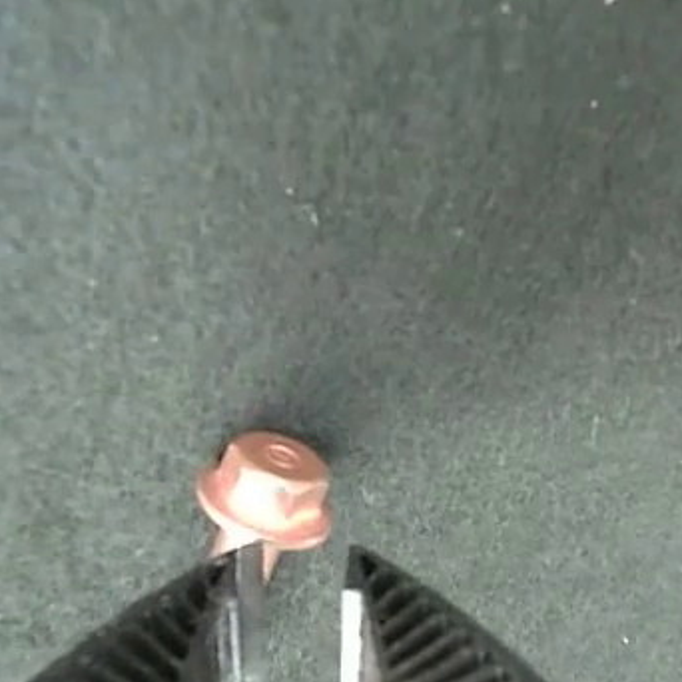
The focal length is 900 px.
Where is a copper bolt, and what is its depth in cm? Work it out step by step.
Position in the image: (264, 493)
Opposite edges: (198, 500), (330, 500)
Size in pixels = 330 - 198 = 132 px
Actual size ≈ 2.0 cm
Depth = focal length * actual size / size in pixels = 900 * 2.0 / 132 = 13.6 cm
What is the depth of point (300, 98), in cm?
11.9
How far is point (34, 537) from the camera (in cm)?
14.1
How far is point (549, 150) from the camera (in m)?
0.133
